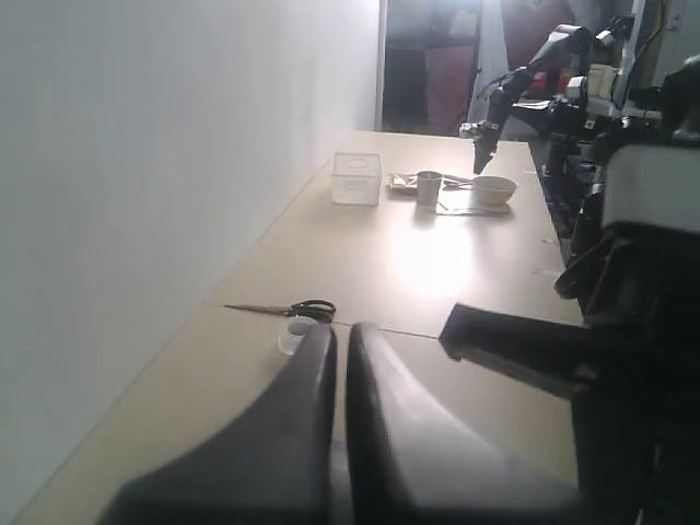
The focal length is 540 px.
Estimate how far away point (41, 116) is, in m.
0.545
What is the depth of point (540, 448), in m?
0.705
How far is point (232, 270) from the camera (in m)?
1.080
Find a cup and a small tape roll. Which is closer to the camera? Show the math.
Cup: at (430, 186), depth ≈ 141.1 cm
Small tape roll: at (290, 336), depth ≈ 84.2 cm
Compare the depths: 84.2 < 141.1
Closer: small tape roll
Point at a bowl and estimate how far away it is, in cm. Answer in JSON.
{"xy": [494, 191], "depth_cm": 142.3}
